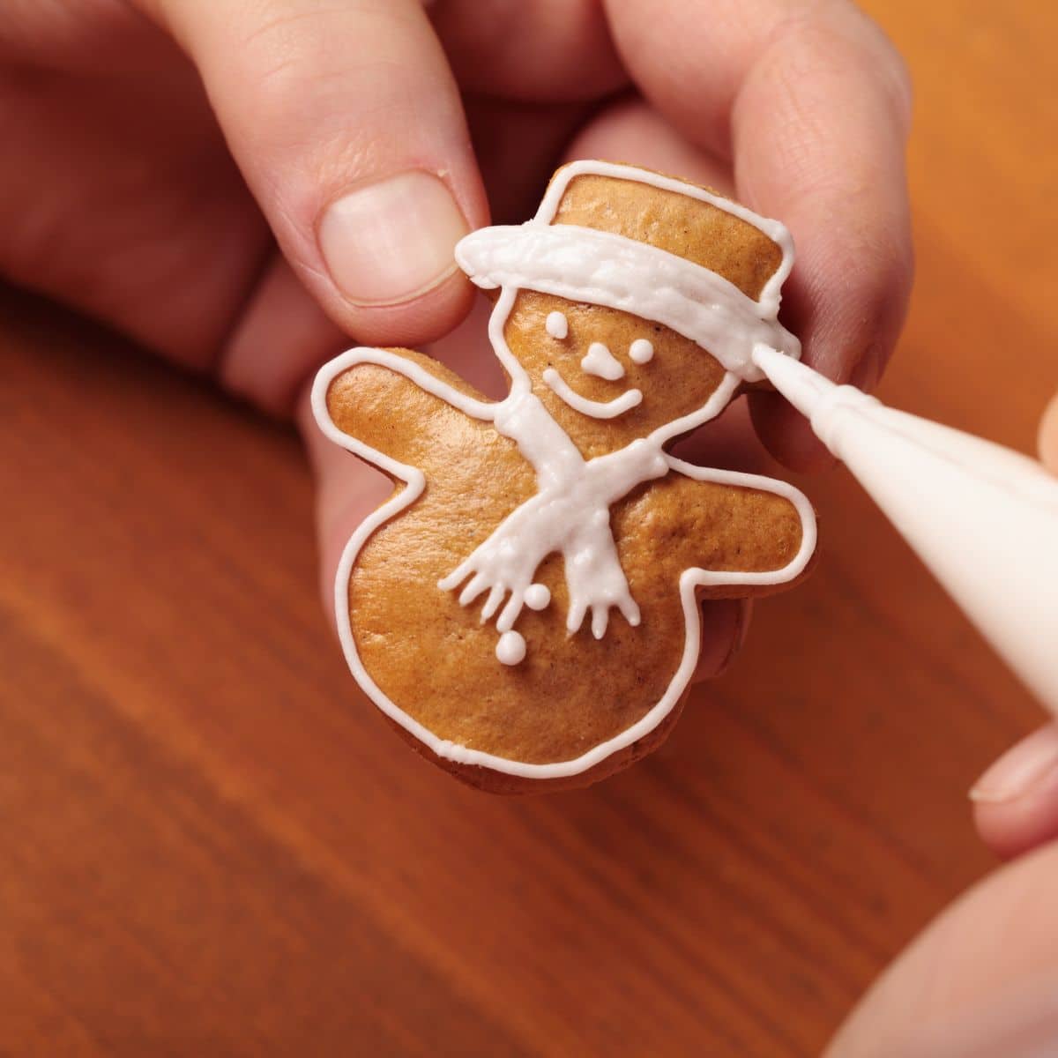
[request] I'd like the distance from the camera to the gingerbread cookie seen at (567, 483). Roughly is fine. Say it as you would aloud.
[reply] Sixteen centimetres.
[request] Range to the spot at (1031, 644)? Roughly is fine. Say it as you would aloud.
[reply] Thirteen centimetres.
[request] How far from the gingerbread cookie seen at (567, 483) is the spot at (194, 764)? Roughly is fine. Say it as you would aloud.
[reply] Eight centimetres.
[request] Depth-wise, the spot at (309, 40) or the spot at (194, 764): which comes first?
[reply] The spot at (309, 40).
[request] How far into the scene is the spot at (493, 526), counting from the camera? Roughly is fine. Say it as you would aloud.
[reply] Sixteen centimetres.
